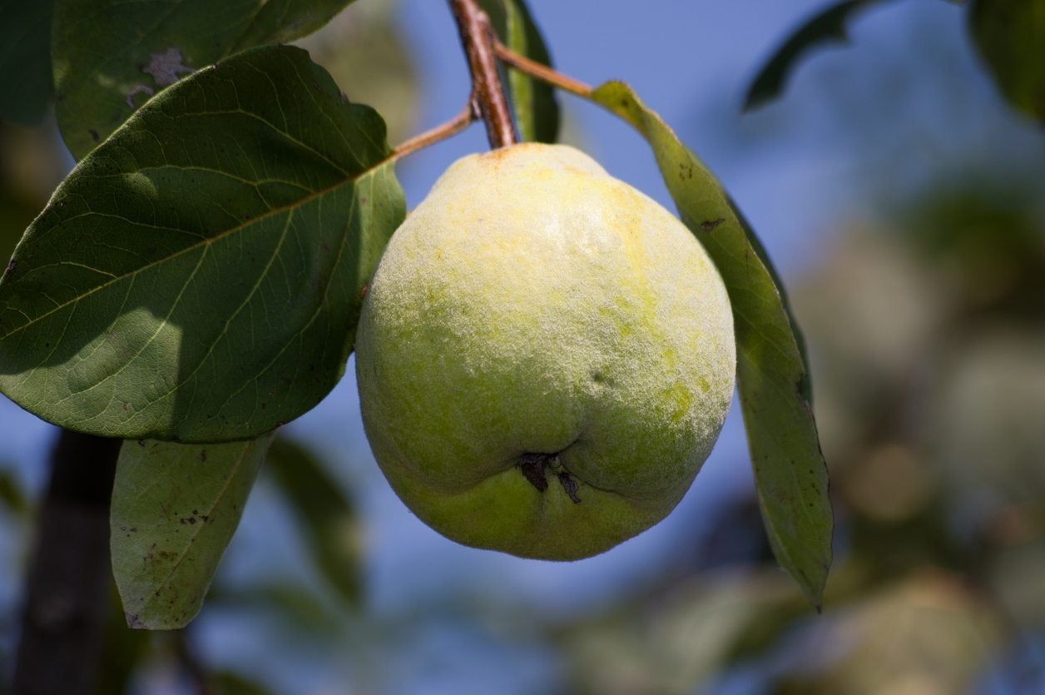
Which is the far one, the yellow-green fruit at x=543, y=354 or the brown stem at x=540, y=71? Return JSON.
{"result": "brown stem"}

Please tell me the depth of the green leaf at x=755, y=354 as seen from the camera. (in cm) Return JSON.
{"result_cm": 38.2}

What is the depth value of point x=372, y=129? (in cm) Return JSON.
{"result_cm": 38.7}

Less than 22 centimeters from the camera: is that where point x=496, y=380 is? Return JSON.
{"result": false}

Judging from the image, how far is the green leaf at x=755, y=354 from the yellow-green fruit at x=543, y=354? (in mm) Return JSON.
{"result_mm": 60}

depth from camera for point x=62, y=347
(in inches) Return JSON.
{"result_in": 13.7}

